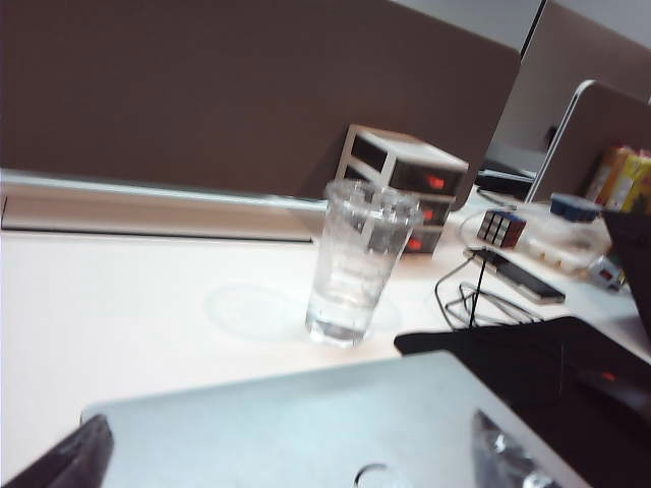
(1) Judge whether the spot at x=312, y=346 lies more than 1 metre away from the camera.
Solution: No
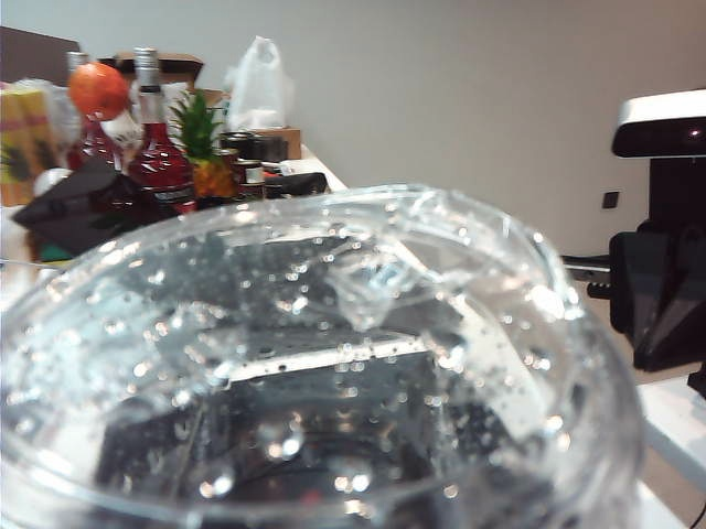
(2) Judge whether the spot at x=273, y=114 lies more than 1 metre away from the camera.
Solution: Yes
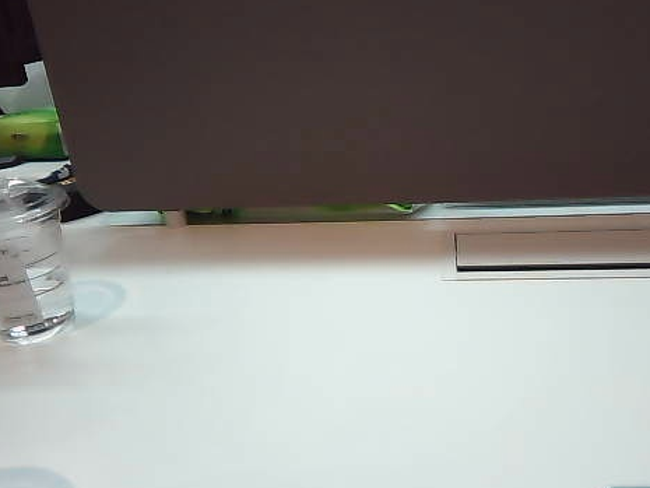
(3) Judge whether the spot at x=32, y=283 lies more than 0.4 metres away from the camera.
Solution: Yes
